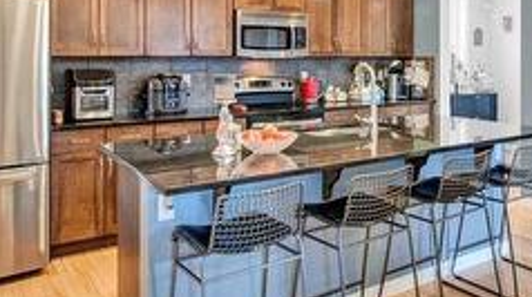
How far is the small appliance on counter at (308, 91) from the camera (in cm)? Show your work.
Endpoints: (309, 72), (310, 110)
Actual size: about 37.1 cm
Apparent size = sqrt((310 - 309)^2 + (110 - 72)^2) = 38 px
Focal length: about 540 px
Depth = focal length * actual size / apparent size = 540 * 37.1 / 38 = 527.2 cm
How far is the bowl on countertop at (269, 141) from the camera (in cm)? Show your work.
Endpoints: (241, 139), (296, 139)
Actual size: about 26.4 cm
Apparent size = 296 - 241 = 55 px
Depth = focal length * actual size / apparent size = 540 * 26.4 / 55 = 259.2 cm
